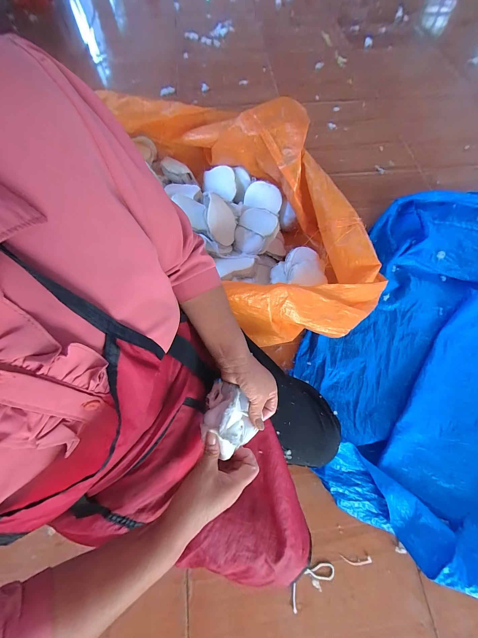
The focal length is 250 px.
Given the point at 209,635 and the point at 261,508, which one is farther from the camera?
the point at 209,635

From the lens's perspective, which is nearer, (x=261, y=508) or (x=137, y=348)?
(x=137, y=348)

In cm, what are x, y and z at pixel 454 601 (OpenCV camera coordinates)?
(54.6, 71.5, 62.9)

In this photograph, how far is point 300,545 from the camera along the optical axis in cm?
44.1

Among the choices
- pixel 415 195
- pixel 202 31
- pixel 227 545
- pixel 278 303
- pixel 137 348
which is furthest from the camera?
pixel 202 31

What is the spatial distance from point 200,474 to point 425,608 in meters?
0.788

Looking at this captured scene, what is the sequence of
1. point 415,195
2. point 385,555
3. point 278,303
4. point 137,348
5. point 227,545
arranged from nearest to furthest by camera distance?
point 137,348 < point 227,545 < point 278,303 < point 385,555 < point 415,195

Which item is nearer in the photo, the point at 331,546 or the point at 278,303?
the point at 278,303

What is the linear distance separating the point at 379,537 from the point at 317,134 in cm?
164.4

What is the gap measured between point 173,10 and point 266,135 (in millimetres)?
1496

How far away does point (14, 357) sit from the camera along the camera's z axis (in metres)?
0.155

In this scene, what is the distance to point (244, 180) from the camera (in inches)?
36.74

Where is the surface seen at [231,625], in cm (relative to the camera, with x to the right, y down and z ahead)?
(-1.7, 73.6, 59.7)

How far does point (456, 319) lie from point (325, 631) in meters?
0.994

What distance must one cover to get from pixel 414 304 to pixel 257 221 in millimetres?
660

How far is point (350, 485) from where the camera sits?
2.187ft

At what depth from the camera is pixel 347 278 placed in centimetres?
77.5

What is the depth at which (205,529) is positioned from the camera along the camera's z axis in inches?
15.89

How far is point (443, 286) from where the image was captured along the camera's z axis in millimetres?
976

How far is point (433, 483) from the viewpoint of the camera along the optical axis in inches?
28.34

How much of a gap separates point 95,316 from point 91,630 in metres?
0.320

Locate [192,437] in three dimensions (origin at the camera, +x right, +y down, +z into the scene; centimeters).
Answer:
(-7.8, 19.8, 41.3)

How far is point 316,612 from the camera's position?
61.4 cm
